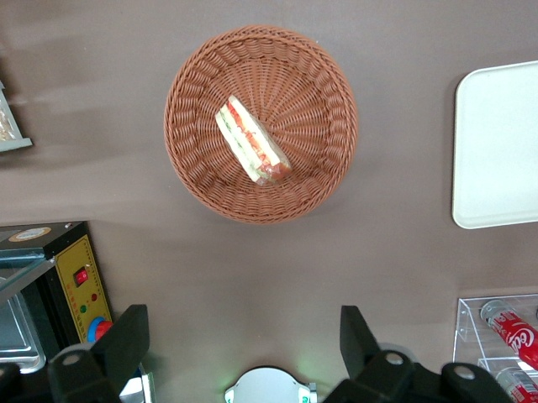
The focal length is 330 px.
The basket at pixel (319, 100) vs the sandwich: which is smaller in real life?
The sandwich.
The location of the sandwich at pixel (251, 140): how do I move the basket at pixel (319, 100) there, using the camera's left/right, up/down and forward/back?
4.1 in to the left; 3.0 in down; 2.2 in back.
